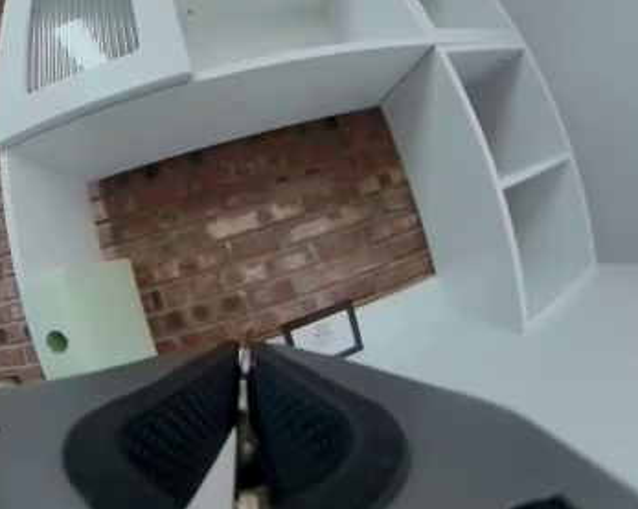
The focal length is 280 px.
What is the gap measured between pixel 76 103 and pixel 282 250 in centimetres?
49.4

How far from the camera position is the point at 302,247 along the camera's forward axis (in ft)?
2.135

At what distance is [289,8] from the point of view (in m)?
0.542

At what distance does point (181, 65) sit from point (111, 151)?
0.227 meters

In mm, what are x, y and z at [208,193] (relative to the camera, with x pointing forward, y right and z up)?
(580, -247, 134)

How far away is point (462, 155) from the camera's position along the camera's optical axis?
464 mm

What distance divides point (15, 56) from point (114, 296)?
0.413m

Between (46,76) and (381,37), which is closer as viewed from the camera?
(46,76)

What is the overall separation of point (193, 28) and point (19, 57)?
1.410ft

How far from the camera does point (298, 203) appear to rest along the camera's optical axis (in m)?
0.643

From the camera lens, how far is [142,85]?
250 millimetres

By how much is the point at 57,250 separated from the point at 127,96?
26.9 cm

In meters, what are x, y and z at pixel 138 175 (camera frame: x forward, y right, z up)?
(0.528, -0.409, 0.174)

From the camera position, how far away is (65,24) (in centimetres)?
21.3

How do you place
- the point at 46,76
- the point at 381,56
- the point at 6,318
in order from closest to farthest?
the point at 46,76 → the point at 381,56 → the point at 6,318

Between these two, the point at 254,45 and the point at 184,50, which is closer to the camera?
the point at 184,50

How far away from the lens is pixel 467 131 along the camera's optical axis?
1.411 ft

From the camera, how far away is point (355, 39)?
1.743 ft

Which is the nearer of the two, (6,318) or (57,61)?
(57,61)

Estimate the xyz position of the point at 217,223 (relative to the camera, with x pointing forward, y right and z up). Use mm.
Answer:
(591, -225, 67)

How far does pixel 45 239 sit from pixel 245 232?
15.78 inches

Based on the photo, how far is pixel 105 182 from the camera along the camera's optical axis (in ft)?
1.656

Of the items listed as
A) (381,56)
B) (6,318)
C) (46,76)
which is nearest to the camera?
(46,76)
